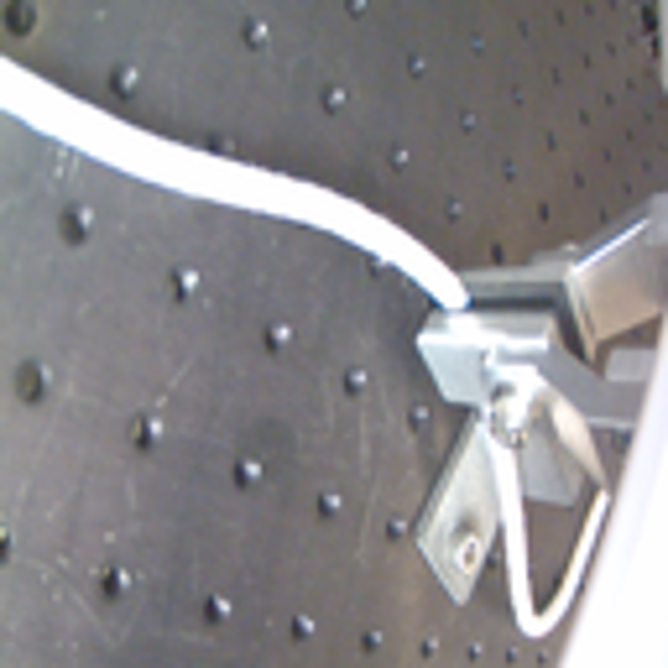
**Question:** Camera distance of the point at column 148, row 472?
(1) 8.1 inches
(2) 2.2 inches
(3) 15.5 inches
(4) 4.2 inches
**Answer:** (4)

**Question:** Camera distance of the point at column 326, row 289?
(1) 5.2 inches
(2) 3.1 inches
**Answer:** (1)

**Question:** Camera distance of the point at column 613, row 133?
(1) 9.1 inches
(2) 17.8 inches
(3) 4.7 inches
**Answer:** (1)

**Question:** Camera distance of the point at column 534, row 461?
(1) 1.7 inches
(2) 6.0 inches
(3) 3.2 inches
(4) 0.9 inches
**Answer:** (2)

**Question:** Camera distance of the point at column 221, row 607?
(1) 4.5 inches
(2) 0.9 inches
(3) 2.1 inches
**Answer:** (1)

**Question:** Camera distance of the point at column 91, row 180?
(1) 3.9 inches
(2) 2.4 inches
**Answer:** (1)

